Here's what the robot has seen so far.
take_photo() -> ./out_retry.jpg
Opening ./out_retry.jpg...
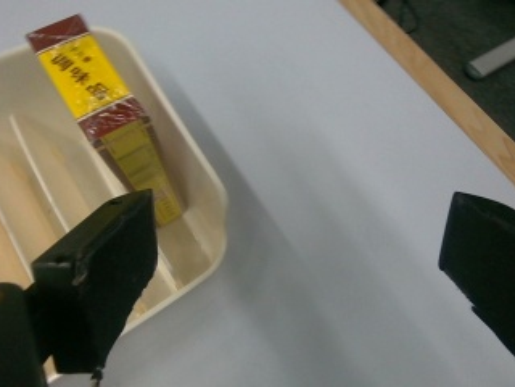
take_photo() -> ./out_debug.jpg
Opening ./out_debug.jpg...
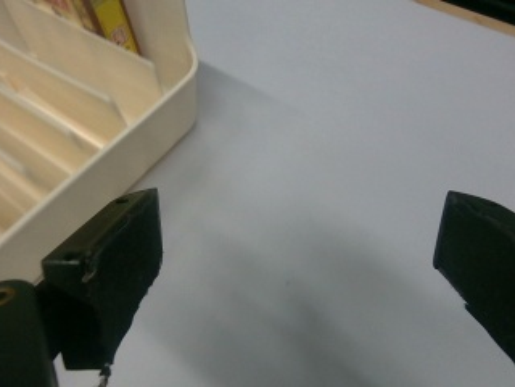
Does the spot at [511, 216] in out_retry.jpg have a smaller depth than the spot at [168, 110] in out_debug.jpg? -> Yes
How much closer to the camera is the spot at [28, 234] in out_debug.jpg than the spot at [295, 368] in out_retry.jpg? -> 7.3 cm
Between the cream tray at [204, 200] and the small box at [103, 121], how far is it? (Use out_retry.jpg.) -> Around 6.7 cm
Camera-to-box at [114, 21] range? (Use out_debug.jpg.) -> Around 20.4 cm
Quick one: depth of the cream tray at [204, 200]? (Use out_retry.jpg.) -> Around 18.1 cm
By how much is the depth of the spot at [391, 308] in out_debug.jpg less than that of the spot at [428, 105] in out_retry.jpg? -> 13.3 cm
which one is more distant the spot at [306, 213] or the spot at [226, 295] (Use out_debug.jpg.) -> The spot at [306, 213]
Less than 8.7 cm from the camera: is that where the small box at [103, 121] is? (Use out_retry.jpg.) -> No
